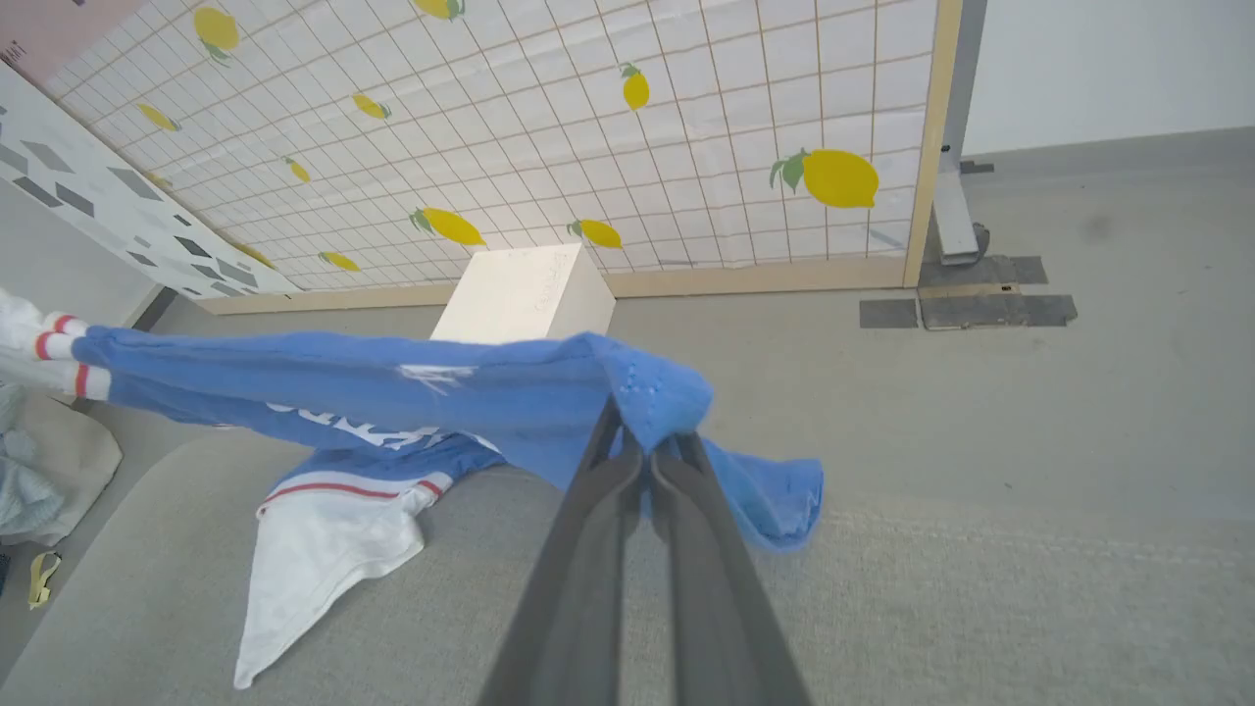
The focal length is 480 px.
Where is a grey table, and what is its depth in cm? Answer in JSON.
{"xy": [931, 609], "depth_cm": 20.0}
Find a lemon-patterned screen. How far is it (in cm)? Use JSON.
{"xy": [588, 118], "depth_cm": 57.6}
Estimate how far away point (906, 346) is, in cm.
63.2
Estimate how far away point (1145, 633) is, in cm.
17.2
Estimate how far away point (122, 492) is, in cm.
114.5
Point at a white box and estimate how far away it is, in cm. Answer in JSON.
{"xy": [525, 295], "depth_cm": 74.4}
